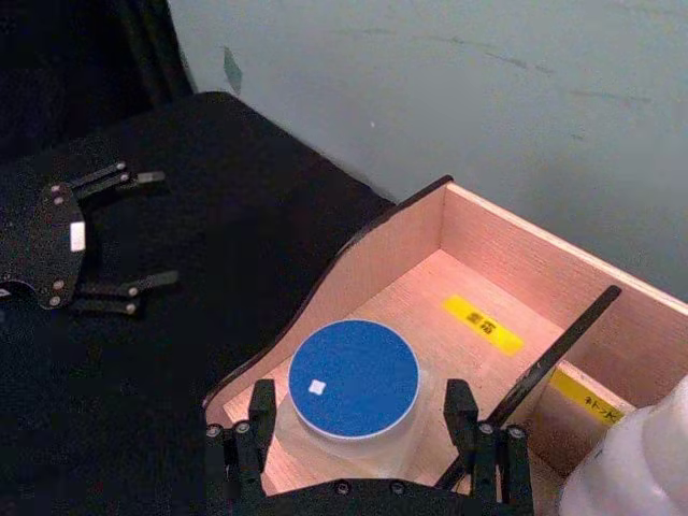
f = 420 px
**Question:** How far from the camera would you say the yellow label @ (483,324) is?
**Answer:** 9.7 inches.

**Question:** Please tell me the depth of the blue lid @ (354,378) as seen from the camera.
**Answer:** 6.6 inches.

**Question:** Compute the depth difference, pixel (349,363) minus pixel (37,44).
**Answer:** -19.1 inches.

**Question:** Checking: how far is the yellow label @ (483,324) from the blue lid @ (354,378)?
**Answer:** 4.4 inches.

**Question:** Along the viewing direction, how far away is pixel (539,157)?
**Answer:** 11.5 inches.

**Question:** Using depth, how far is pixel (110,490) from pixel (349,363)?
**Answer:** 8.8 inches.

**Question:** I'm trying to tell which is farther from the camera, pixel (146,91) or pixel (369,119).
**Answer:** Pixel (146,91).

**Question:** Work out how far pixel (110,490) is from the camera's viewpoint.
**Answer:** 11.1 inches.

